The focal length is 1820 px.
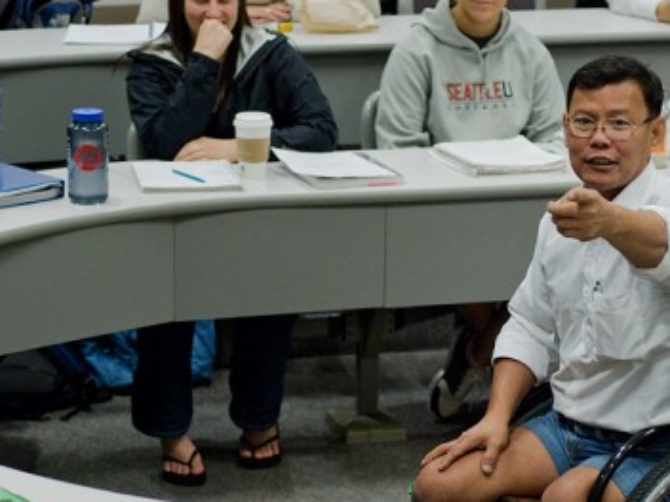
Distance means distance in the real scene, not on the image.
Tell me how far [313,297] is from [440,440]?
618 mm

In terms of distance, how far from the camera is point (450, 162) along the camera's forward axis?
173 inches

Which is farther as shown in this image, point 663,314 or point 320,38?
point 320,38

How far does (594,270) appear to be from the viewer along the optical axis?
10.5ft

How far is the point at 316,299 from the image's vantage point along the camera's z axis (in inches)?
166

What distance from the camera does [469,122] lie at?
4.79 metres

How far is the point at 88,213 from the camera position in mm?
3935

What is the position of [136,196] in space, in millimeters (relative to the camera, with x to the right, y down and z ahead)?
(-446, -122, 4082)

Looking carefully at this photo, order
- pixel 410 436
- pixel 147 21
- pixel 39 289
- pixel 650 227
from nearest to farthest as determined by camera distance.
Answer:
1. pixel 650 227
2. pixel 39 289
3. pixel 410 436
4. pixel 147 21

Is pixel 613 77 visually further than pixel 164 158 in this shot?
No

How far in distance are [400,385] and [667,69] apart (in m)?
1.48

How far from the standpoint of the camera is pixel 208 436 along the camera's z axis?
15.1 feet

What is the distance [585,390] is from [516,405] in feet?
0.56

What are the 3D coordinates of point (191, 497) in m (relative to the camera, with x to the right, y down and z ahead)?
(-0.34, 0.58, 4.27)

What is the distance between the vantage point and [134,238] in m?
4.03

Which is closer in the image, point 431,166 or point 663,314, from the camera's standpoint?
point 663,314

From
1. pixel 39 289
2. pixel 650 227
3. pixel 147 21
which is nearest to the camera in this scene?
pixel 650 227

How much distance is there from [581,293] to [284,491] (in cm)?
127

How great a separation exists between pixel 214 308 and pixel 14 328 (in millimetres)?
499

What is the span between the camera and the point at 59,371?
15.5 ft

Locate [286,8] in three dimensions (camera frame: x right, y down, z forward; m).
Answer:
(-0.15, -0.75, 5.61)

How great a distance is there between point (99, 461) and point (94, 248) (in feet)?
2.26

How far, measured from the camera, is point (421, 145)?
4.72 m
